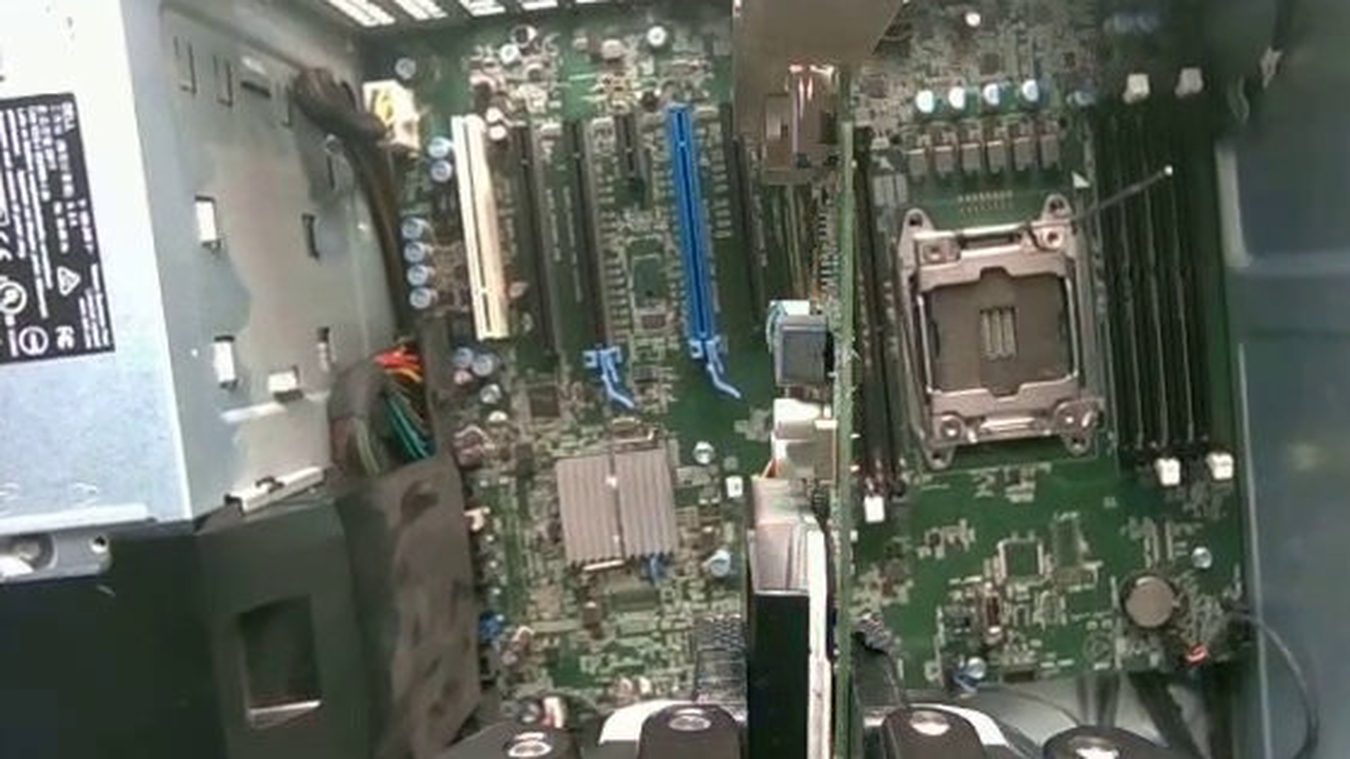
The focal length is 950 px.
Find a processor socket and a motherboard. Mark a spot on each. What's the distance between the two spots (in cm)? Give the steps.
Processor socket: pixel (998, 325), depth ≈ 37.2 cm
Motherboard: pixel (618, 272), depth ≈ 37.5 cm
Offset across the image ≈ 15.1 cm
Depth offset = 37.5 - 37.2 = 0.3 cm
Straight-line distance = sqrt(offset across the image^2 + depth offset^2) = sqrt(15.1^2 + 0.3^2) = 15.1 cm
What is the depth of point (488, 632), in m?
0.377
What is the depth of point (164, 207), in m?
0.240
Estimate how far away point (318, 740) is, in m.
0.258
